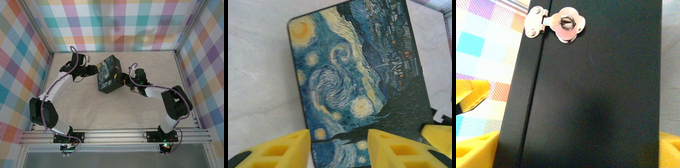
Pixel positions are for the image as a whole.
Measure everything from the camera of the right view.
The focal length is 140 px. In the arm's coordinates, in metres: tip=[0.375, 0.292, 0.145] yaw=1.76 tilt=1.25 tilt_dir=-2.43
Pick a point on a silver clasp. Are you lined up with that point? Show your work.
Silver clasp: pixel (565, 25)
Going straight down, the gripper lands at: (568, 136)
Gap right in the picture: about 0.035 m (as if seen from straight overhead; perspective puts the point's pixel left of the landing spot)
Gap up in the picture: about 0.059 m
Picture right, in the arm's axes = (cos(yaw), sin(yaw)) = (cos(1.76), sin(1.76)) = (-0.188, 0.982)
Picture up, in the arm's axes = (-sin(yaw), cos(yaw)) = (-0.982, -0.188)
Move = gap right * picture right + gap up * picture up = 0.035 * (-0.188, 0.982) + 0.059 * (-0.982, -0.188) = (-0.065, 0.023) m
Goal = tip + move = (0.375, 0.292) + (-0.065, 0.023) = (0.310, 0.315) m
Length of the move = sqrt((-0.065)^2 + 0.023^2) = 0.069 m
Lined up (within 0.02 m)? 0.069 >= 0.02, so no
